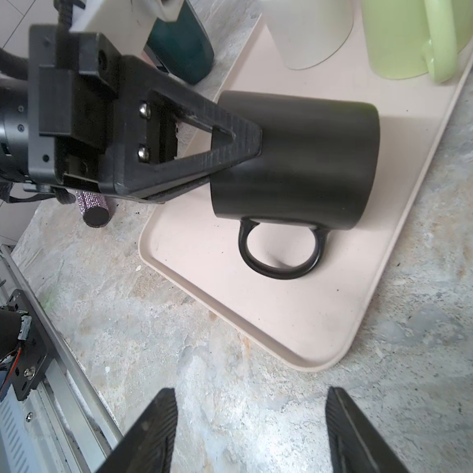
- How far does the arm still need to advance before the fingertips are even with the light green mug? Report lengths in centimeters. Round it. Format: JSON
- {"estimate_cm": 18}
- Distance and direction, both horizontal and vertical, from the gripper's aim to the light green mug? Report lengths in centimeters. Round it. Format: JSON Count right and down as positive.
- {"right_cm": 13, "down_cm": -14}
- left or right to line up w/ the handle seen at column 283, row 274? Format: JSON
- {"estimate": "right"}
